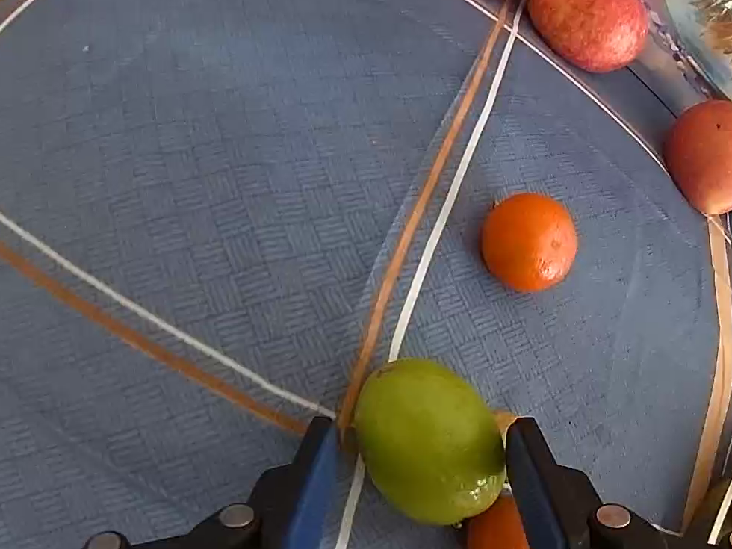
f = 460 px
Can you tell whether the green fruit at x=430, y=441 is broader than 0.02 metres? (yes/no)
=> Yes.
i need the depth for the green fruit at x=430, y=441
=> 0.109 metres.
